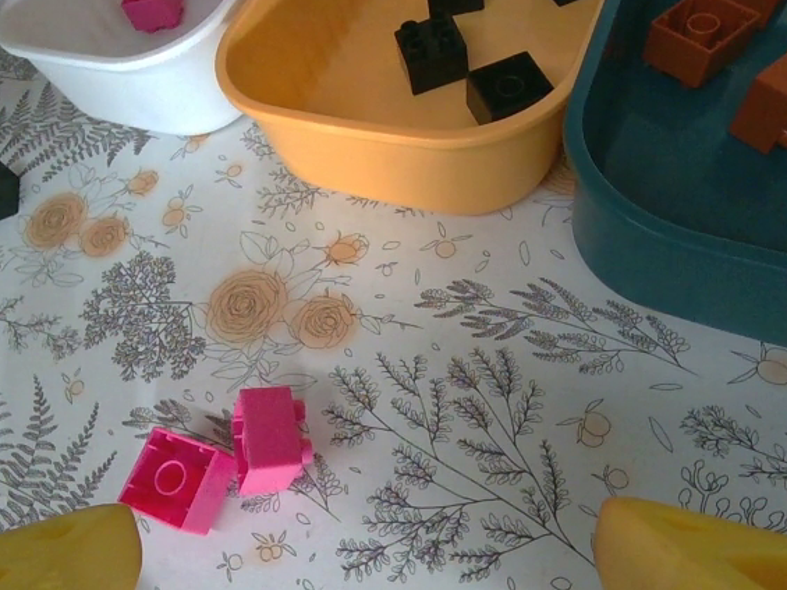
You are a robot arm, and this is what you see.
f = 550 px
Input: In a horizontally flipped print of this photo, which half, left or right, should you tell a friend to check for the part of the teal tray @ (683, 186)? Return JSON.
Output: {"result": "left"}
Input: If a tool sweeps the brown lego @ (766, 123) leftward in the camera image, does the brown lego @ (766, 123) get closer to the pink lego @ (178, 481)? Return JSON.
Output: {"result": "yes"}
Input: Suppose someone rolled the pink lego @ (178, 481) directly at the brown lego @ (766, 123). Would it head toward the left or right of the photo? Return JSON.
Output: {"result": "right"}
